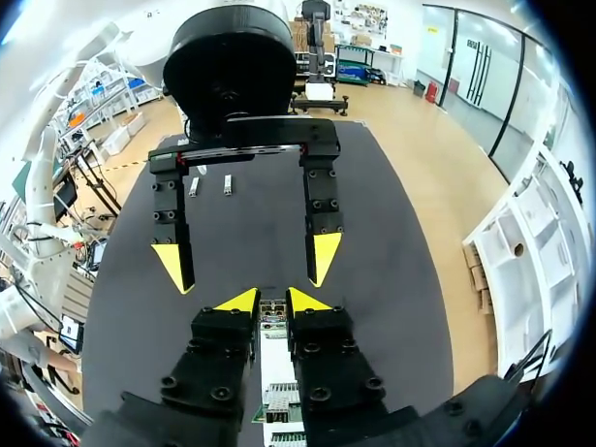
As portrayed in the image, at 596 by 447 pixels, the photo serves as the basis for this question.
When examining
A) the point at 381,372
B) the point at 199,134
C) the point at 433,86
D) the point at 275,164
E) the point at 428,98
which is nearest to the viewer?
the point at 199,134

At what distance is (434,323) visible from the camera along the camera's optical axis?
25.3 cm

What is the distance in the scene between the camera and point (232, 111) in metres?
0.104

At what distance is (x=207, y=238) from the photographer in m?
0.340

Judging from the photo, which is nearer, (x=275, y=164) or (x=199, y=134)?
(x=199, y=134)

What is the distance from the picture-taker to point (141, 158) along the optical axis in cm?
177.1

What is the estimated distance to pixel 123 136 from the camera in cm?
192.9

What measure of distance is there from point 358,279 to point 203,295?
24.3cm

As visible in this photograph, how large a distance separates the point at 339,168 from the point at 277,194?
161 millimetres

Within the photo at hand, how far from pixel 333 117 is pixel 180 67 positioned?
236.7 cm

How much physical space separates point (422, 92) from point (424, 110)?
0.941 m

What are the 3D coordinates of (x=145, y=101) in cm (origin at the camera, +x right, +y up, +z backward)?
(-324.7, 266.1, -291.8)

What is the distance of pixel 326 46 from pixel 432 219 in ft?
9.152

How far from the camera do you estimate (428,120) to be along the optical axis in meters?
2.288

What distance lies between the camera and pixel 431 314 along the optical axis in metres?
0.263

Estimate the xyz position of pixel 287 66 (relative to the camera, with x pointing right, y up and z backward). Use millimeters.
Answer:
(-3, 69, -70)

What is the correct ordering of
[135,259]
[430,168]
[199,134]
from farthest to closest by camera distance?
1. [430,168]
2. [135,259]
3. [199,134]

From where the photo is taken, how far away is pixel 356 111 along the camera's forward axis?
220.3 cm

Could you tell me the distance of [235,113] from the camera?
0.358 ft

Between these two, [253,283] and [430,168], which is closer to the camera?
[253,283]

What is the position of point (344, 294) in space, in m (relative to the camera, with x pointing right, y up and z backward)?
(0.071, -0.106, -0.291)

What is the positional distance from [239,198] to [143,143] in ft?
8.675

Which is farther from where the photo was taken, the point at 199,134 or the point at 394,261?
the point at 394,261
